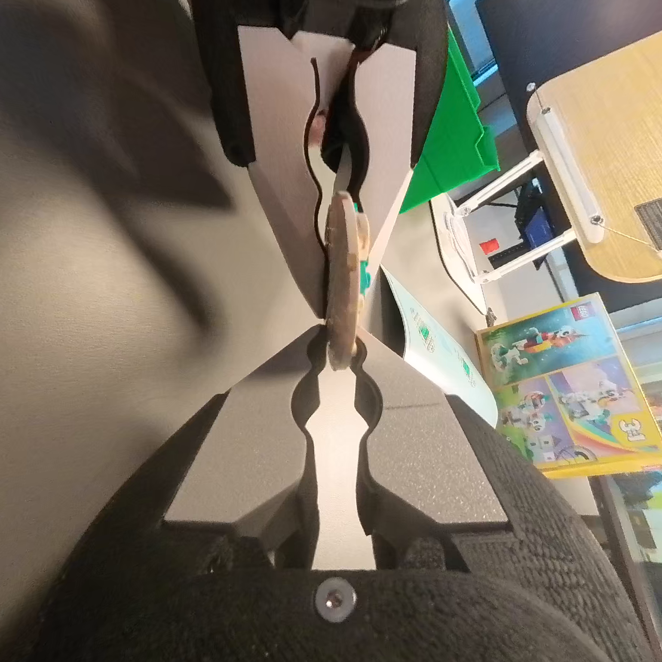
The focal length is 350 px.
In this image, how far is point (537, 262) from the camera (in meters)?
1.60

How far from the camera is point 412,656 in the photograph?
0.04 metres

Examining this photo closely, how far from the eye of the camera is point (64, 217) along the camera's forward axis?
11.8 centimetres

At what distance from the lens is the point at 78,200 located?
12.4 cm

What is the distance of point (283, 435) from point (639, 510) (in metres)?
6.47

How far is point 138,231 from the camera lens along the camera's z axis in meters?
0.14

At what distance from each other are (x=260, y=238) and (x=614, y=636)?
0.19 metres

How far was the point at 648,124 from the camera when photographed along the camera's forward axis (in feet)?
1.45

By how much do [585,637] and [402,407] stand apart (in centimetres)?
5.3

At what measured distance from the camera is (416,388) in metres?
0.10

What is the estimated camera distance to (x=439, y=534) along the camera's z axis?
5.9cm

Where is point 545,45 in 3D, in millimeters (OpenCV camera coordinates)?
(656, -857, 1117)

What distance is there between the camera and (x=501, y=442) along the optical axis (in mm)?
78

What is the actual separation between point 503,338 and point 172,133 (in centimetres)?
41.3

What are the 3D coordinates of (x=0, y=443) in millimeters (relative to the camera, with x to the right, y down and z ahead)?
(-81, 28, 85)

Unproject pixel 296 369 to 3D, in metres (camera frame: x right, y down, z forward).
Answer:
(-0.010, 0.013, 0.105)

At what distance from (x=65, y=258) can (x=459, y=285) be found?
1.507ft

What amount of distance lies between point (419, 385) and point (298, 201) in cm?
8.2
